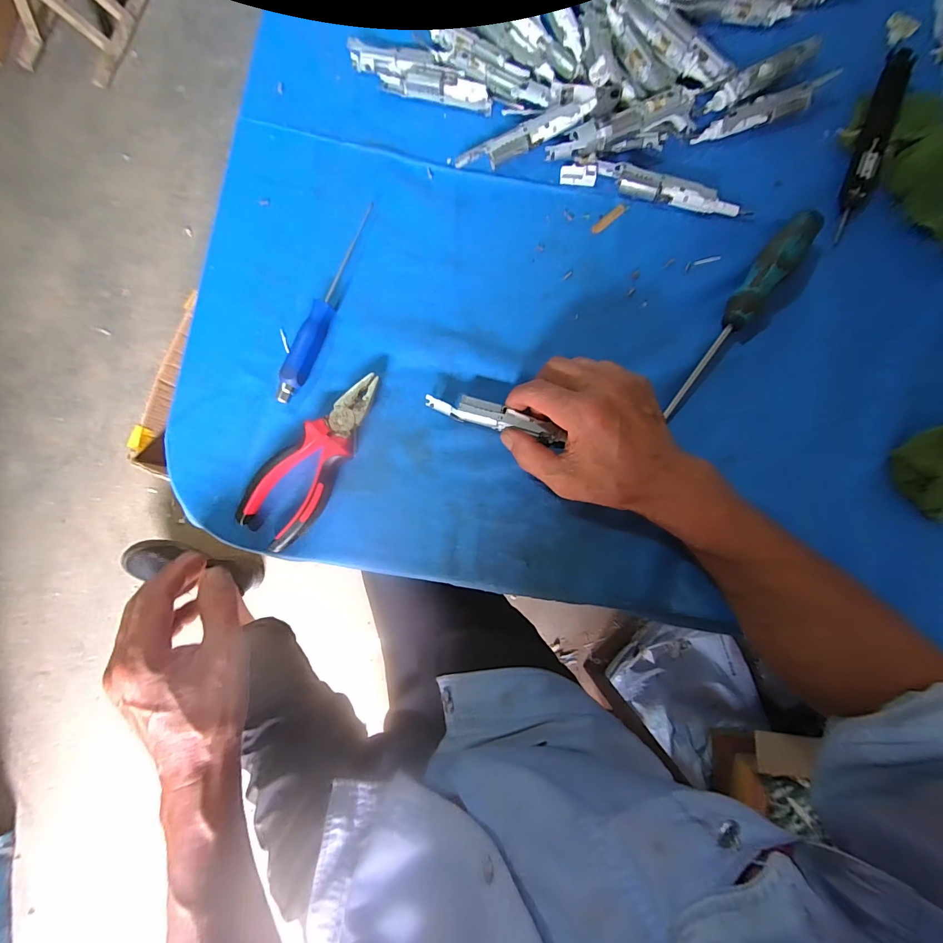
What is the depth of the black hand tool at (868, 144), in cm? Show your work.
Edge pixels: (902, 47), (838, 241)
Physical span parallel to the image plane ≈ 17.4 cm
Span in the image = √((902 - 838)² + (241 - 47)²) = 204 px
Focal length ≈ 410 px
Distance = focal length × physical span / span in the image = 410 × 17.4 / 204 = 35.0 cm
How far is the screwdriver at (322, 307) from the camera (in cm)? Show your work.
Edge pixels: (370, 204), (280, 402)
Physical span parallel to the image plane ≈ 18.7 cm
Span in the image = √((370 - 280)² + (402 - 204)²) = 217 px
Distance = focal length × physical span / span in the image = 410 × 18.7 / 217 = 35.3 cm
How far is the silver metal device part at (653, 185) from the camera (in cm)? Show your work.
Edge pixels: (560, 171), (746, 212)
Physical span parallel to the image plane ≈ 16.7 cm
Span in the image = √((746 - 560)² + (212 - 171)²) = 190 px
Distance = focal length × physical span / span in the image = 410 × 16.7 / 190 = 36.0 cm
